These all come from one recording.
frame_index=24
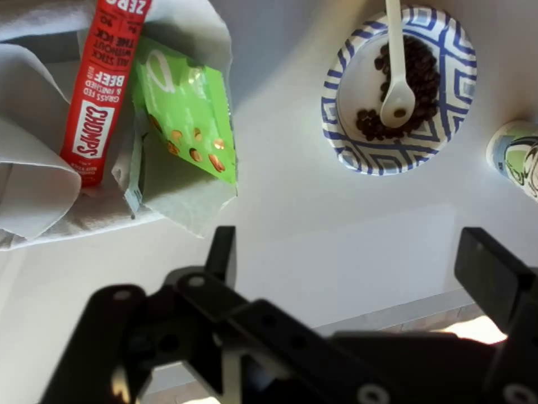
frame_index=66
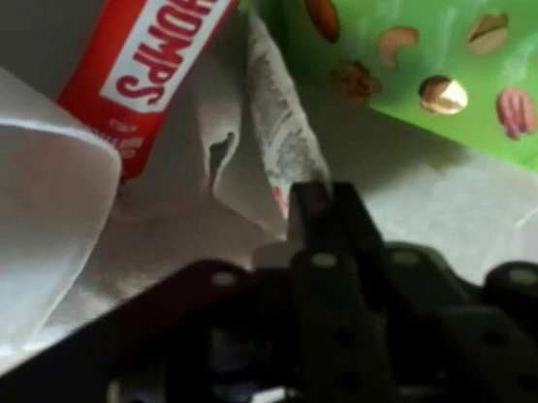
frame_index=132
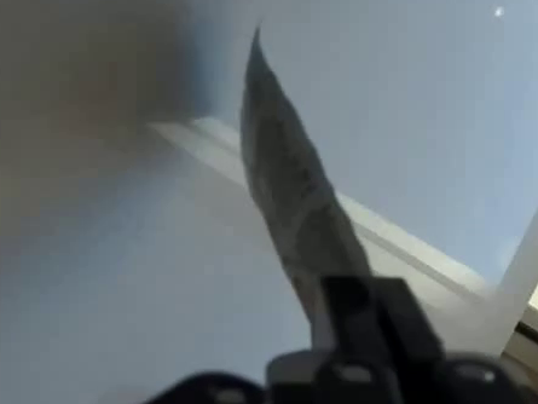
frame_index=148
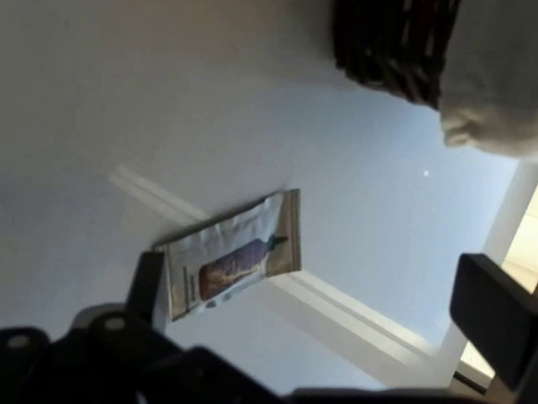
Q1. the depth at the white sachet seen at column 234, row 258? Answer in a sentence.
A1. It's 22.3 cm away.

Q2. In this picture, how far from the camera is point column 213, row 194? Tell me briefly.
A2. 19.8 cm.

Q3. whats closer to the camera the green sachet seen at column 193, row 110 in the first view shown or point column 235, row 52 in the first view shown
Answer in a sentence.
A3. The green sachet seen at column 193, row 110 in the first view shown is nearer.

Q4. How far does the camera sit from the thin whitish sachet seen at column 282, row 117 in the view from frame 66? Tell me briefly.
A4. Depth: 17.6 cm.

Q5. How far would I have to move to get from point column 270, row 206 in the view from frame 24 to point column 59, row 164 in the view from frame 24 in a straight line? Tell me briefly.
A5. Best guess: 21.2 cm.

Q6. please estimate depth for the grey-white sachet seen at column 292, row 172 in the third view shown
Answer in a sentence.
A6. I'd say 19.4 cm.

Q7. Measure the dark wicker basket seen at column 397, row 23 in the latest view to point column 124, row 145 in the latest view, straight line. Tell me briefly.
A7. Straight line: 9.9 cm.

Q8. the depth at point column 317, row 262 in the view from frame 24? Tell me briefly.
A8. Depth: 48.6 cm.

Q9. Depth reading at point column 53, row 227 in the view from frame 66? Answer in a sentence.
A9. Its depth is about 16.9 cm.

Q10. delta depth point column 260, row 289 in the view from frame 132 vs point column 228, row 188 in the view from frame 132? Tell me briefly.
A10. 4.9 cm behind.

